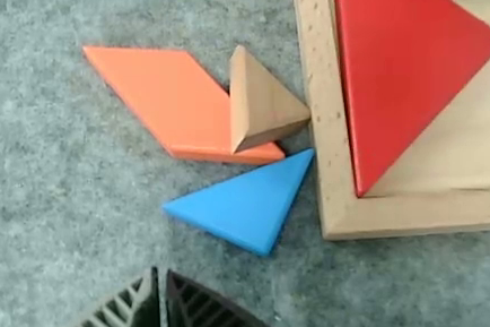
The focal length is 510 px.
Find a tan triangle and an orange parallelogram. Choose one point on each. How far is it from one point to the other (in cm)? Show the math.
Tan triangle: at (259, 106), depth: about 14.8 cm
Orange parallelogram: at (174, 100), depth: about 15.9 cm
Offset across the image: about 2.6 cm
Depth offset = 15.9 - 14.8 = 1.1 cm
Total distance = sqrt(offset across the image^2 + depth offset^2) = sqrt(2.6^2 + 1.1^2) = 2.8 cm
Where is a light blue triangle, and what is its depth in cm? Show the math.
Location: (247, 206)
Opposite edges: (236, 175), (266, 254)
Span in the image = sqrt((266 - 236)^2 + (254 - 175)^2) = 85 px
Physical span: about 2.5 cm
Depth = focal length * physical span / span in the image = 510 * 2.5 / 85 = 15.0 cm
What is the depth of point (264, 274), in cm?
15.1
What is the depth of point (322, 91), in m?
0.15
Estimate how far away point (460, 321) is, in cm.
14.3
